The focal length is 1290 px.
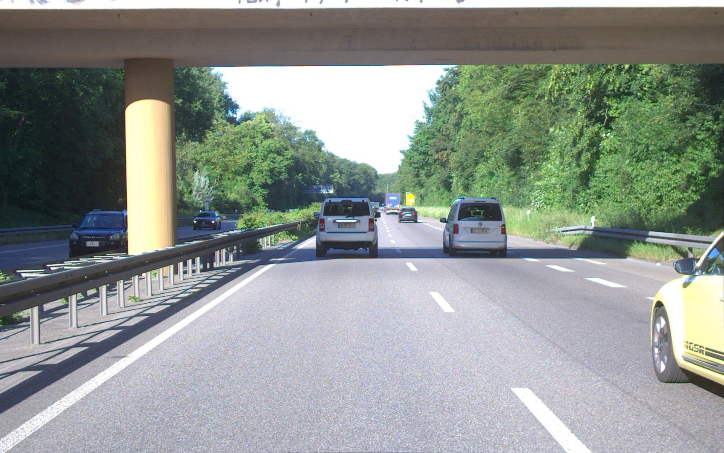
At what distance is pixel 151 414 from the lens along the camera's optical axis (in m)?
9.45

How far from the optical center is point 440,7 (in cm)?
2587

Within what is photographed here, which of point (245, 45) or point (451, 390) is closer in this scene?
point (451, 390)

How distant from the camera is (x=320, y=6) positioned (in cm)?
2570

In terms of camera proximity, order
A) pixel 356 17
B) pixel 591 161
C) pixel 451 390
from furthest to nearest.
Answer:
pixel 591 161
pixel 356 17
pixel 451 390

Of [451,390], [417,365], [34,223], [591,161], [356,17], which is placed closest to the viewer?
[451,390]

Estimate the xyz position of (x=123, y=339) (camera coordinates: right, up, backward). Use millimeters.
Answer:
(-2679, -1318, -14645)

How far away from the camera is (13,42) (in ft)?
88.8

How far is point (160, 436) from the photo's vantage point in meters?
8.55

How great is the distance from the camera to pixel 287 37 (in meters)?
27.6

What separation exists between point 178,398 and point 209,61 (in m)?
20.4

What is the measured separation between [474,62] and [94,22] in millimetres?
9279

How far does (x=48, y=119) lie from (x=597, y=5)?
56346mm

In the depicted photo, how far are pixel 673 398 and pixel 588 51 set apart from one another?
18842mm

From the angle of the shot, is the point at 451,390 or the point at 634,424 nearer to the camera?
the point at 634,424

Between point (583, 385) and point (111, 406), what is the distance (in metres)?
3.95

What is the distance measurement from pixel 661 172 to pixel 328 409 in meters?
43.6

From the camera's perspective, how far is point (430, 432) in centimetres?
880

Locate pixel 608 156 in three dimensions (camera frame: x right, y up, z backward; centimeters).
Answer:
(1193, 311, -6209)

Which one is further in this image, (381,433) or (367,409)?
(367,409)

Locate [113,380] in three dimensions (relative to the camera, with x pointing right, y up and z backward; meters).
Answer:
(-2.13, -1.36, -11.16)

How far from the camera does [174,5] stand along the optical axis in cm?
2552

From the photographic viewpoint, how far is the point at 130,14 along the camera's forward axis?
85.8 feet
